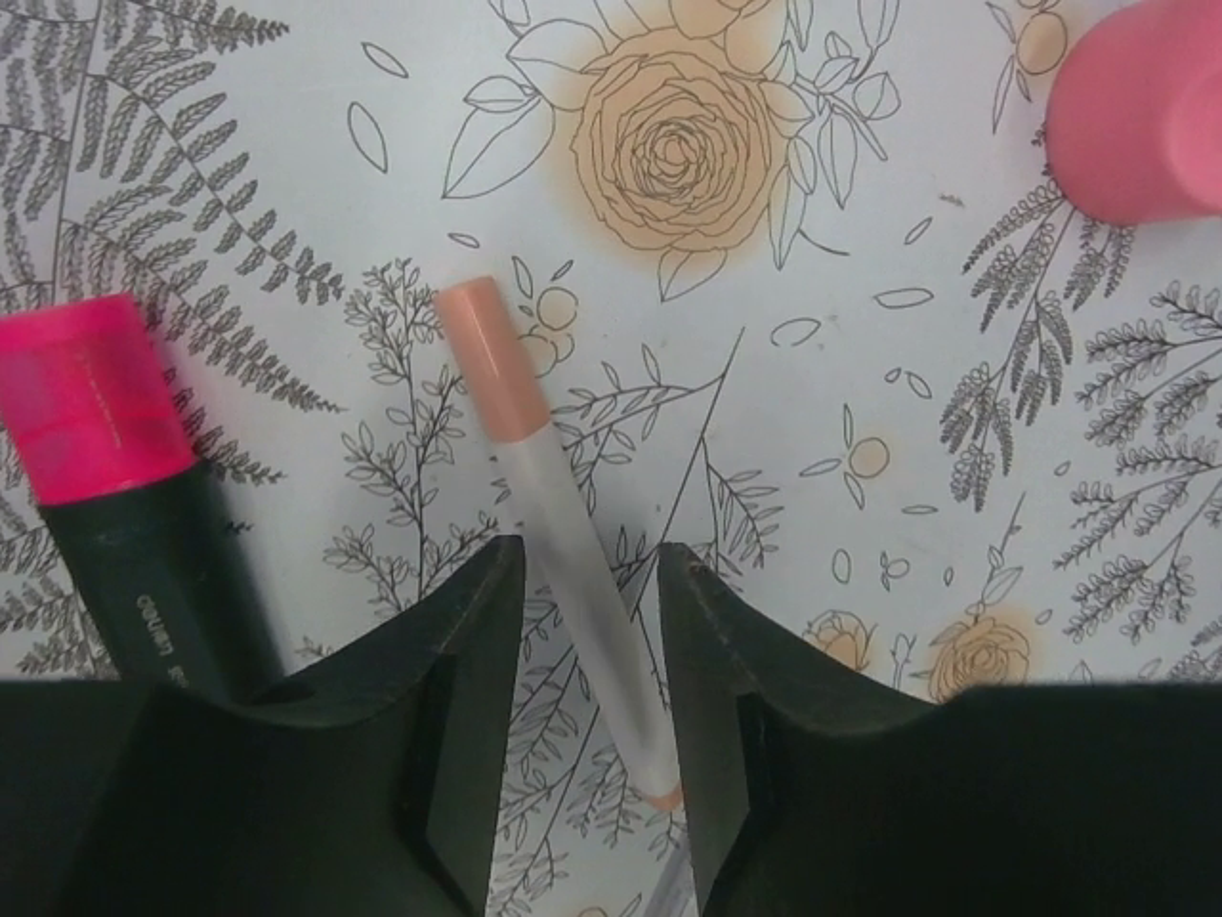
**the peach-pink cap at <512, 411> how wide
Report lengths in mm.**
Approximately 13 mm.

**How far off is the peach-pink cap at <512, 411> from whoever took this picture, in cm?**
Approximately 14.4 cm.

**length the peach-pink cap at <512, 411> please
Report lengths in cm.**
Approximately 3.1 cm.

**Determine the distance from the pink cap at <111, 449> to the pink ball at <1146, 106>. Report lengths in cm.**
Approximately 19.0 cm.

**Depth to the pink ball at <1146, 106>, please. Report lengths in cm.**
Approximately 13.0 cm.

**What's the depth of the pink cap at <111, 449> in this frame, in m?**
Approximately 0.126 m.

